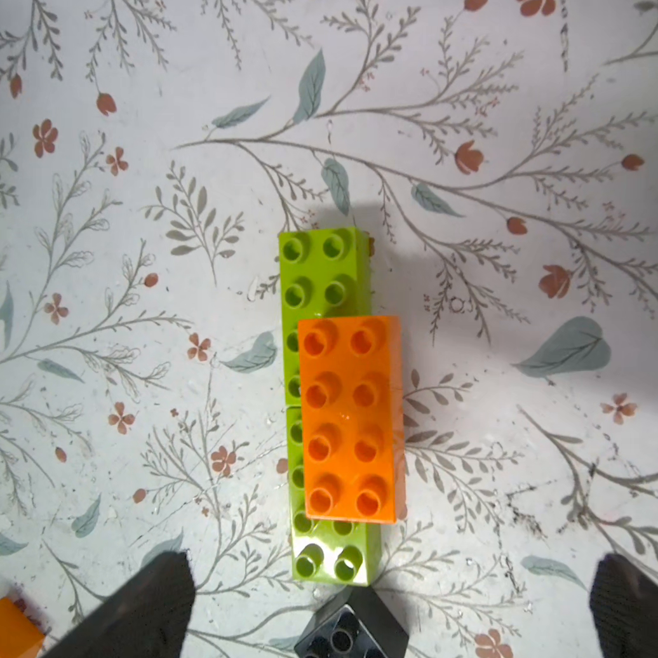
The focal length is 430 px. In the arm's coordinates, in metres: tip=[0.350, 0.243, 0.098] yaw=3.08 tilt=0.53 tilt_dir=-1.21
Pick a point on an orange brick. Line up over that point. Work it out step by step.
Orange brick: at (352, 420)
Where the gripper would land: (442, 474)
Offset right in the image ≈ -0.025 m
Offset up in the image ≈ 0.027 m
Image right, in the arm's axes = (cos(yaw), sin(yaw)) = (cos(3.08), sin(3.08)) = (-0.998, 0.062)
Image up, in the arm's axes = (-sin(yaw), cos(yaw)) = (-0.062, -0.998)
Move = offset right × image right + offset up × image up = -0.025 × (-0.998, 0.062) + 0.027 × (-0.062, -0.998) = (0.023, -0.028) m
Goal = tip + move = (0.350, 0.243) + (0.023, -0.028) = (0.373, 0.215) m
Length of the move = √(0.023² + (-0.028)²) = 0.036 m
Lined up to begin with (within 0.02 m)? 0.036 ≥ 0.02, so no
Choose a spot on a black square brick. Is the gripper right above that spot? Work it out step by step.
Black square brick: at (352, 650)
Where the gripper would land: (442, 474)
Offset right in the image ≈ -0.032 m
Offset up in the image ≈ -0.061 m
Image right, in the arm's axes = (cos(yaw), sin(yaw)) = (cos(3.08), sin(3.08)) = (-0.998, 0.062)
Image up, in the arm's axes = (-sin(yaw), cos(yaw)) = (-0.062, -0.998)
Move = offset right × image right + offset up × image up = -0.032 × (-0.998, 0.062) + (-0.061) × (-0.062, -0.998) = (0.036, 0.059) m
Goal = tip + move = (0.350, 0.243) + (0.036, 0.059) = (0.386, 0.302) m
Length of the move = √(0.036² + 0.059²) = 0.069 m
Lined up (within 0.02 m)? 0.069 ≥ 0.02, so no
